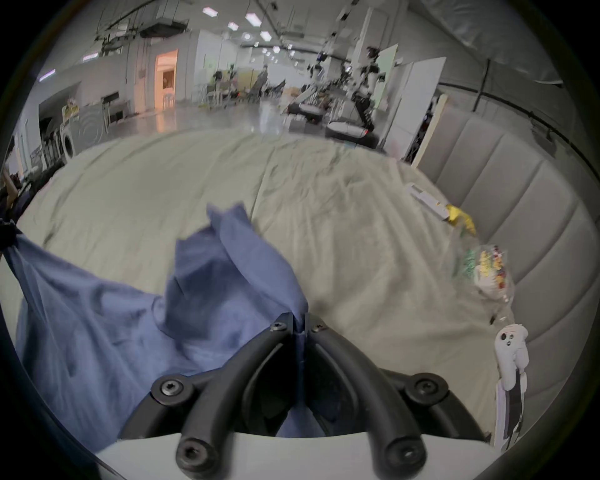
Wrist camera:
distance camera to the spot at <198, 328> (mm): 135
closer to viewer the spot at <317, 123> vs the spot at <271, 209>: spot at <271, 209>
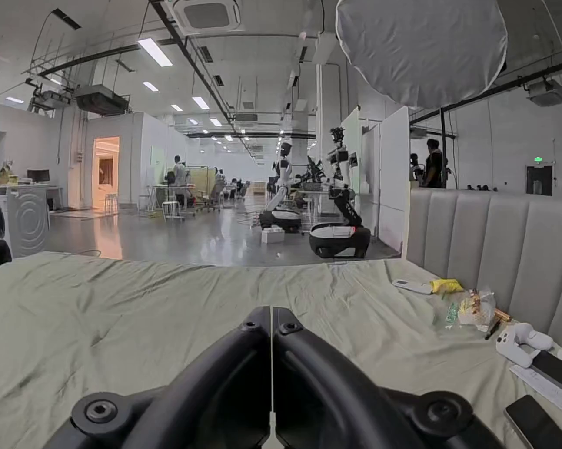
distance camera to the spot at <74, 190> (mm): 5564
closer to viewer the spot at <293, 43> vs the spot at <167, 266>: spot at <167, 266>
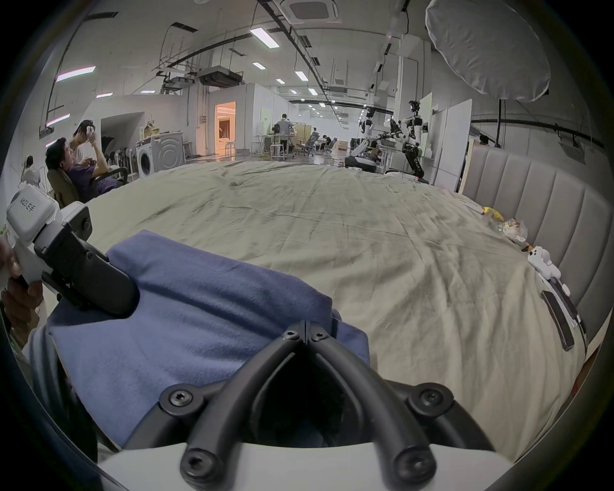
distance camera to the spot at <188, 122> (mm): 4989
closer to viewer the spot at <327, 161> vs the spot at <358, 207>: spot at <358, 207>
